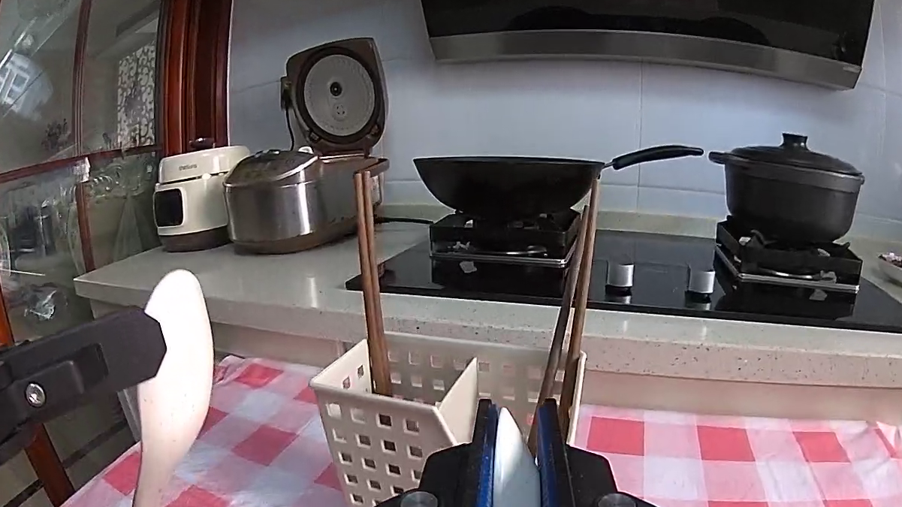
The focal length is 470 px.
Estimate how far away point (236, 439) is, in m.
0.409
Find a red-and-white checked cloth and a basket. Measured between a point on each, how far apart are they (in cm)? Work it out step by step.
Red-and-white checked cloth: pixel (835, 488), depth ≈ 32.8 cm
Basket: pixel (381, 437), depth ≈ 24.6 cm
Gap across the image ≈ 38.3 cm
Depth gap = 32.8 - 24.6 = 8.2 cm
Total distance = √(gap across the image² + depth gap²) = √(38.3² + 8.2²) = 39.2 cm
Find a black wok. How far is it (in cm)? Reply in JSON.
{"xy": [505, 190], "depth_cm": 64.2}
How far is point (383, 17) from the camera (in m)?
0.943
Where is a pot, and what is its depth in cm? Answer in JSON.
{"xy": [794, 193], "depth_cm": 54.6}
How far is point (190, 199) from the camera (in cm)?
79.9
